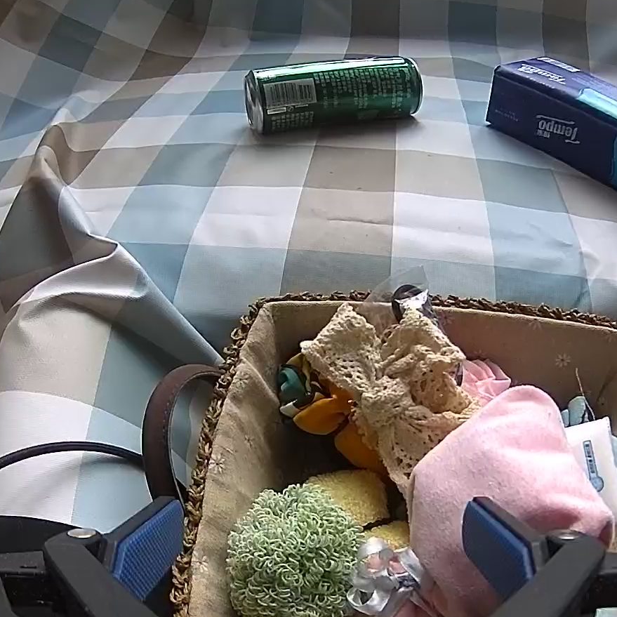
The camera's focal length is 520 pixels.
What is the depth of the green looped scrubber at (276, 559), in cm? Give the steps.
Physical size ≈ 5.1 cm
Endpoints: (227, 548), (350, 576)
Size in the image = sqrt((350 - 227)^2 + (576 - 548)^2) = 126 px
Distance = focal length * physical size / size in the image = 520 * 5.1 / 126 = 21.0 cm
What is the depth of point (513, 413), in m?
0.198
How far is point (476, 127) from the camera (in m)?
0.409
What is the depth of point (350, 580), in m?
0.204
